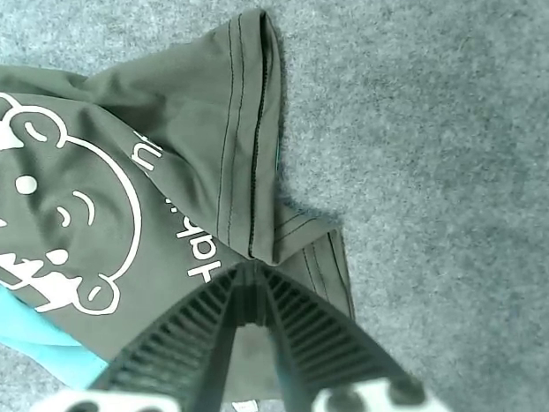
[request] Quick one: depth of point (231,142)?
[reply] 23 cm
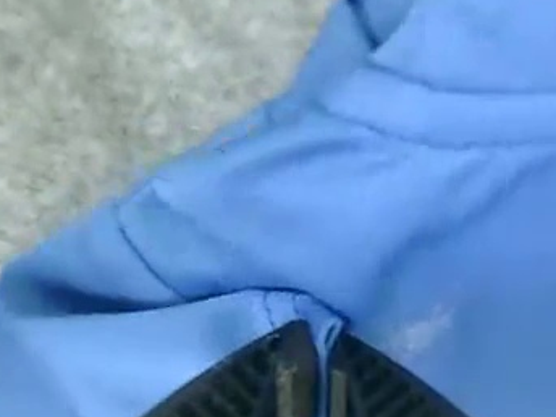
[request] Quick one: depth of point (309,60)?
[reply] 12 cm
